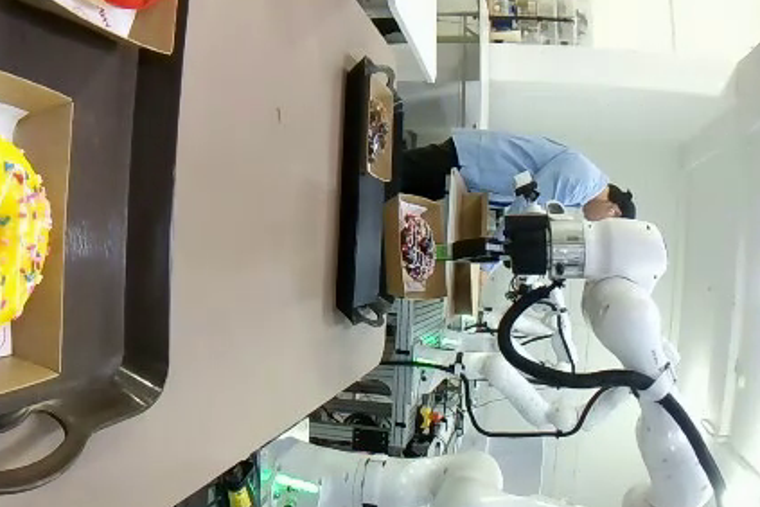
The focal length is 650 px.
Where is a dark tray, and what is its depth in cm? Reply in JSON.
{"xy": [360, 292], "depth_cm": 96.0}
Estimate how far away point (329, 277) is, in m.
0.885
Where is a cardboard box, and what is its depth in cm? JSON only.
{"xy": [45, 130], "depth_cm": 29.7}
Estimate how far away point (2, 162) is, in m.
0.252
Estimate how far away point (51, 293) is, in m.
0.307
